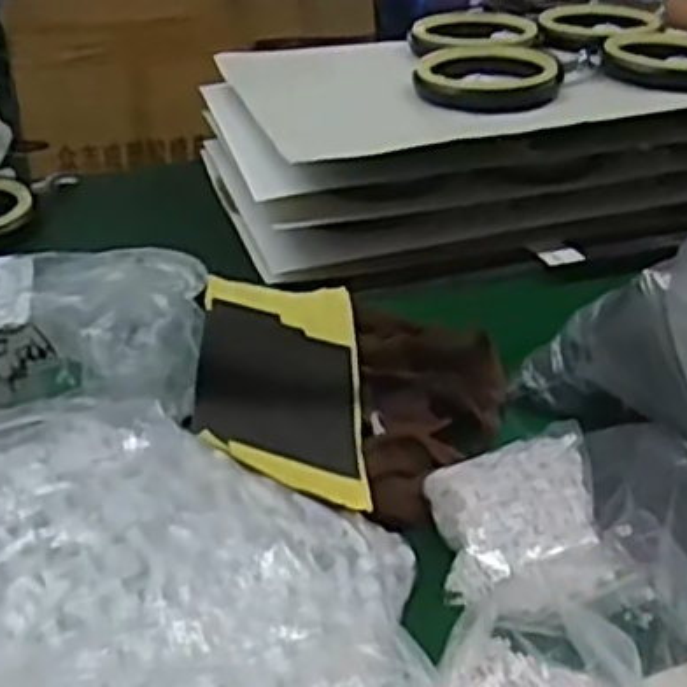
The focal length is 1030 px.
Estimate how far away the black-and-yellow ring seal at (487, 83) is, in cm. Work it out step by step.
Opposite edges: (411, 78), (563, 78)
Physical size ≈ 13.7 cm
Size in the image = 563 − 411 = 152 px
Distance from the camera = focal length × physical size ÷ size in the image = 1030 × 13.7 ÷ 152 = 92.8 cm
